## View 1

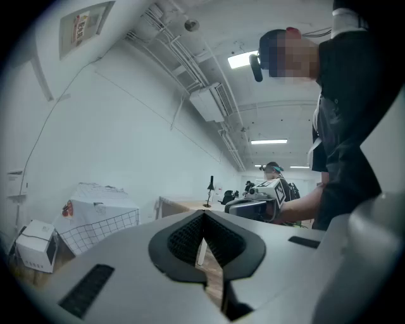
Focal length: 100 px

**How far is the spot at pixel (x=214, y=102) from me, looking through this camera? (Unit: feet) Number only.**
6.3

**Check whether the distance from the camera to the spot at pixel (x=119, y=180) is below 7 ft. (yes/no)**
yes

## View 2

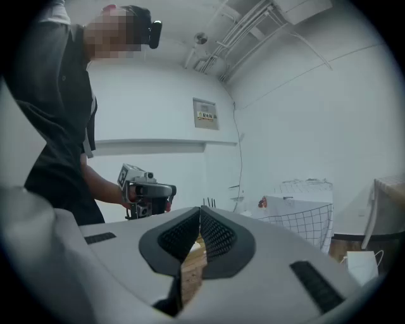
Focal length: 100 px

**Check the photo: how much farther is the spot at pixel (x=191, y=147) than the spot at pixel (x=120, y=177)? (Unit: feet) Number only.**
4.0

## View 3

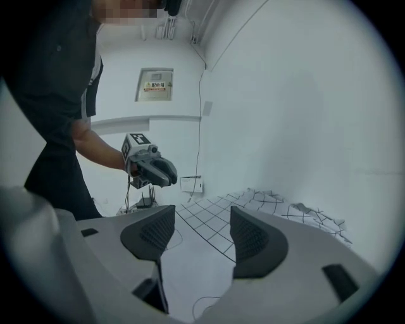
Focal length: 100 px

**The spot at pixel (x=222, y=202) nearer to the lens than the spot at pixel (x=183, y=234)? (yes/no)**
no

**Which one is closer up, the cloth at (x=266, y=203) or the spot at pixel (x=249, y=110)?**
cloth at (x=266, y=203)

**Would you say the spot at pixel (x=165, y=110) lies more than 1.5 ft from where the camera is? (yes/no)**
yes

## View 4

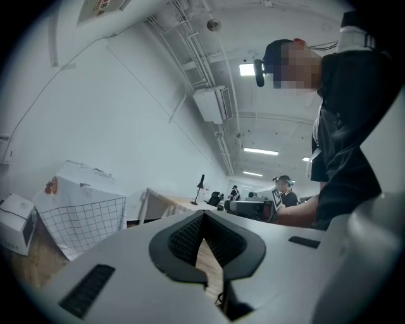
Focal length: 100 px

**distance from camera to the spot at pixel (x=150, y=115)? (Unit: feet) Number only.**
4.6

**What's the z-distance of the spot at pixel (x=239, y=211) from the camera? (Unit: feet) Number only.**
0.7

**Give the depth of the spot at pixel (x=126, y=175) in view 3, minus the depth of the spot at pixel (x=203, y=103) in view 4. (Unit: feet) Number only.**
-3.2

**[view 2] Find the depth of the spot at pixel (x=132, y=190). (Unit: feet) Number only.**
0.7

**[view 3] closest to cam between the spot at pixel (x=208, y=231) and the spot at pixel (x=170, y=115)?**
spot at pixel (x=208, y=231)

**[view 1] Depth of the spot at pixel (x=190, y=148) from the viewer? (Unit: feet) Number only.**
7.9

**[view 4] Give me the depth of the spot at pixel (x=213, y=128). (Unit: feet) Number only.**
11.9

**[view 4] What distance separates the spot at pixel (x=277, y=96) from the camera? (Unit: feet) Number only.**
5.6

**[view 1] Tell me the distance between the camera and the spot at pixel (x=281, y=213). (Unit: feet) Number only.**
0.7

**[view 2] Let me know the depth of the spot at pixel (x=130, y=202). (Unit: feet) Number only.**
0.7

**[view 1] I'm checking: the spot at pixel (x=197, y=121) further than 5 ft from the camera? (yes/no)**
yes

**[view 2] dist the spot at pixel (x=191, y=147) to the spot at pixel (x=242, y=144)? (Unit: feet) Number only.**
3.2

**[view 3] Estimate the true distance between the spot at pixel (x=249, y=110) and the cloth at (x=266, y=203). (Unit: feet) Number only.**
2.0

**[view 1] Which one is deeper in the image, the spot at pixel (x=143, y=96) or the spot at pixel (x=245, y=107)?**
spot at pixel (x=245, y=107)

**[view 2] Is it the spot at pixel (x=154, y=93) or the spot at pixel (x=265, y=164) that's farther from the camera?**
spot at pixel (x=265, y=164)

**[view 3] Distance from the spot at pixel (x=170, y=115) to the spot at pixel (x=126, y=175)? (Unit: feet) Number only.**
3.2

